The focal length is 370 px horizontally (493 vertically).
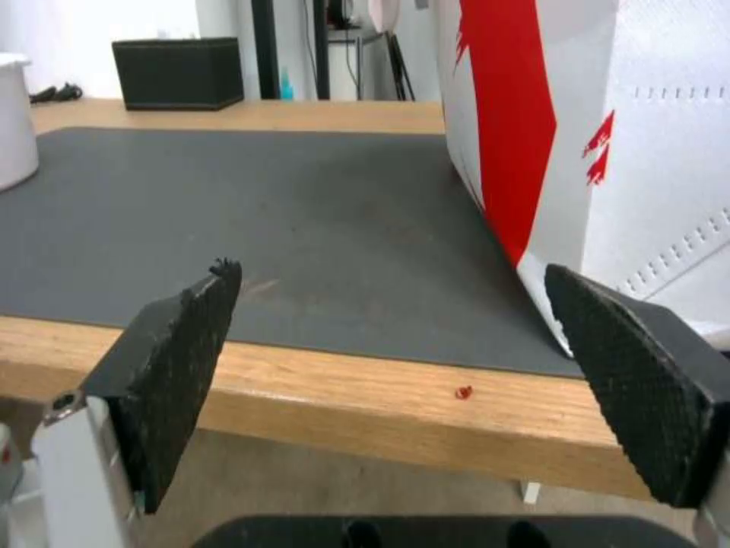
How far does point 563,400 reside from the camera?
172mm

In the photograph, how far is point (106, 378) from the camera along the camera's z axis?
0.074 meters

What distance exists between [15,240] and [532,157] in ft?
1.338

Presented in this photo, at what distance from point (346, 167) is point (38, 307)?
11.80 inches

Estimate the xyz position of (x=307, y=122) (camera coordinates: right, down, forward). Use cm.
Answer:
(-10.3, -19.0, 63.3)

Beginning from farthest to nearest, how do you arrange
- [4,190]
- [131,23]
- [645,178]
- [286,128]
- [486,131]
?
[131,23] > [286,128] > [4,190] > [486,131] > [645,178]

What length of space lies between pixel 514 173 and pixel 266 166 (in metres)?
0.323

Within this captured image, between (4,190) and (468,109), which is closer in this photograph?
(468,109)

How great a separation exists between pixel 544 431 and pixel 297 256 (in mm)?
187

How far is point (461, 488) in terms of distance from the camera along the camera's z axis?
103.2 cm

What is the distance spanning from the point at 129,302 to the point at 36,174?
0.342 m

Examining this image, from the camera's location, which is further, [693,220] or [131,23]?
[131,23]

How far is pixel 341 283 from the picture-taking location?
0.251m

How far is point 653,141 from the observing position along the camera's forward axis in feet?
0.528

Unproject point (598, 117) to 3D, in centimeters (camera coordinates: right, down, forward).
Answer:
(10.2, -5.1, 16.3)

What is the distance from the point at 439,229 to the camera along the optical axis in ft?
1.009

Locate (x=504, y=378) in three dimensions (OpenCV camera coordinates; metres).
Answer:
(0.068, 0.040, 0.183)

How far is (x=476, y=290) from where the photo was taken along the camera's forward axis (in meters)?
0.241

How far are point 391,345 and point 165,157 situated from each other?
431 mm

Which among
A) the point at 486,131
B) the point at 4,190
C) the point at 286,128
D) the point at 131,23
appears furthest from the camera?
the point at 131,23

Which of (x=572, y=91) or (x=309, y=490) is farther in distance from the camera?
(x=309, y=490)

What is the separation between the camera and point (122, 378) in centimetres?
7.4

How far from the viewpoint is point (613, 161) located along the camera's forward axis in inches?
6.49
